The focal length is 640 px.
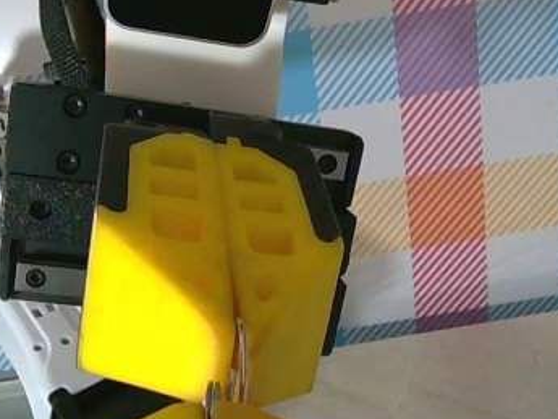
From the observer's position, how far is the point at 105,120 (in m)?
0.167

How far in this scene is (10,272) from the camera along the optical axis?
175mm

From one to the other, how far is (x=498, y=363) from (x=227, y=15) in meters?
0.569

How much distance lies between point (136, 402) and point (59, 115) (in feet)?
0.918

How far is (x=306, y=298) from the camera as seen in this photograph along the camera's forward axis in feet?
0.381

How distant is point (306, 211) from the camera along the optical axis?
5.40 inches

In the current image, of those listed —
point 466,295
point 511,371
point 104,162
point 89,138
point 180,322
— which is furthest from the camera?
point 466,295

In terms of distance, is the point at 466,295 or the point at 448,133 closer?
the point at 448,133

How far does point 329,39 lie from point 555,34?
242 mm

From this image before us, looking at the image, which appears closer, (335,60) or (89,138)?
(89,138)

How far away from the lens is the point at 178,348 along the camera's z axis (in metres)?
0.106

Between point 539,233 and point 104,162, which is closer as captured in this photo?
point 104,162

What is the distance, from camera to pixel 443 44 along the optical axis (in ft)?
2.266

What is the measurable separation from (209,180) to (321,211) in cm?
2.5

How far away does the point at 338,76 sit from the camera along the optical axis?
0.684 meters

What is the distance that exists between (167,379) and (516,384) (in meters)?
0.574

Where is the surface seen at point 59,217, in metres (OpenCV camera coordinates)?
(-0.061, 0.002, 0.171)

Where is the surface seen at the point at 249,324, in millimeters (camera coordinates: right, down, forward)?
(-5, 19, 105)

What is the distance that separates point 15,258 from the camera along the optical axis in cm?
17.4

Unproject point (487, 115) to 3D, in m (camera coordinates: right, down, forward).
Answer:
(0.224, -0.102, 0.721)

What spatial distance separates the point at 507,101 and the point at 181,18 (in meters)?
0.618

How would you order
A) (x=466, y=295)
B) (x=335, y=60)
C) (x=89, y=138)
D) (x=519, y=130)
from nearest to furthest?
(x=89, y=138) < (x=335, y=60) < (x=519, y=130) < (x=466, y=295)

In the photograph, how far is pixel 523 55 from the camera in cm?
70.8
